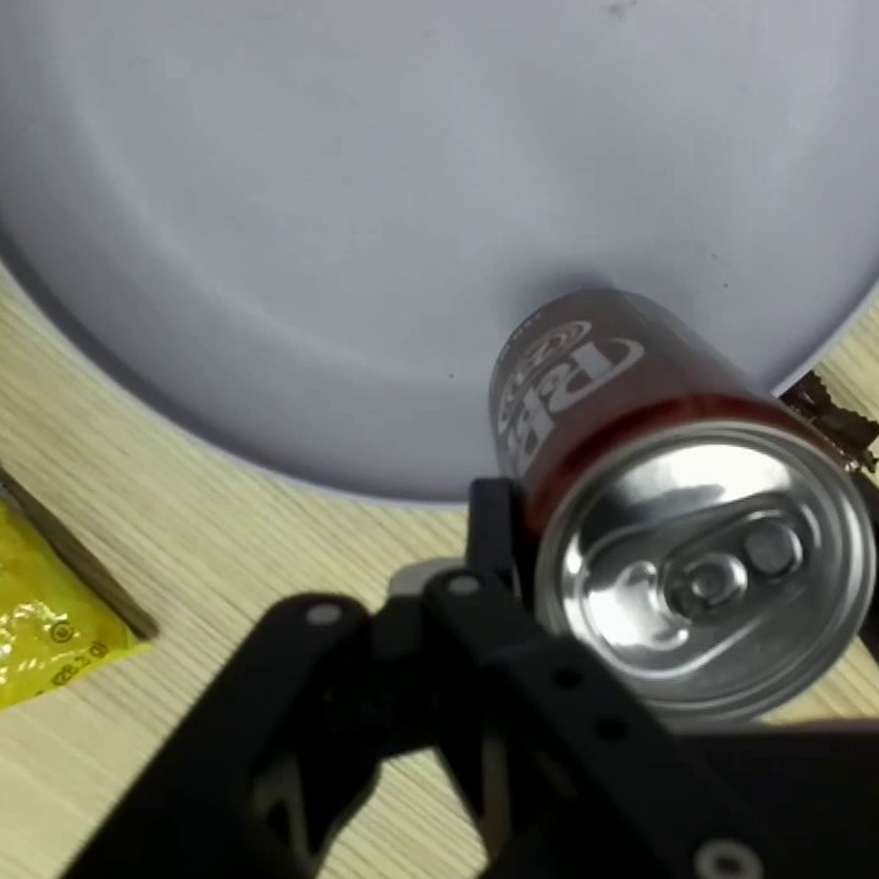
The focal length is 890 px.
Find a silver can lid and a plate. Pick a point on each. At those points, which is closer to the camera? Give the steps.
Silver can lid: pixel (707, 541), depth ≈ 14.3 cm
Plate: pixel (288, 187), depth ≈ 24.0 cm
Depths: 14.3 < 24.0
Answer: silver can lid
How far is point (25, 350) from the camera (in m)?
0.268
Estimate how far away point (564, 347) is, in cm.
18.7
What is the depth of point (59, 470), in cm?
28.1
